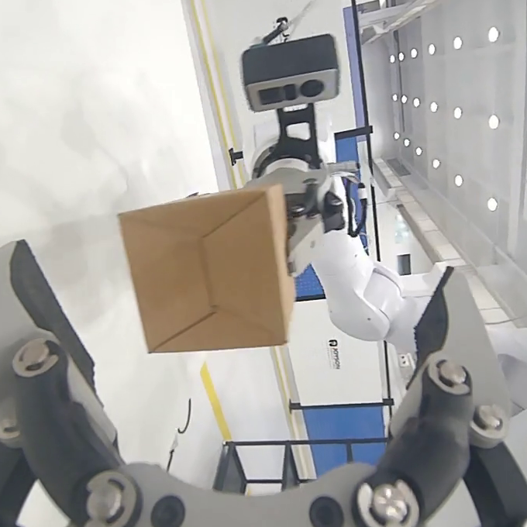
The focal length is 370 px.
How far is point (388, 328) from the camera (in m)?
0.565
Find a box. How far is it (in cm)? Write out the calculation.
Pixel: (214, 282)
Opposite edges: (200, 196), (218, 349)
Apparent size = √((218 - 200)² + (349 - 196)²) = 154 px
Real size ≈ 8.5 cm
Distance = focal length × real size / apparent size = 370 × 8.5 / 154 = 20.4 cm
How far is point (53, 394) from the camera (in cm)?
6.8
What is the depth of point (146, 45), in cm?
47.9
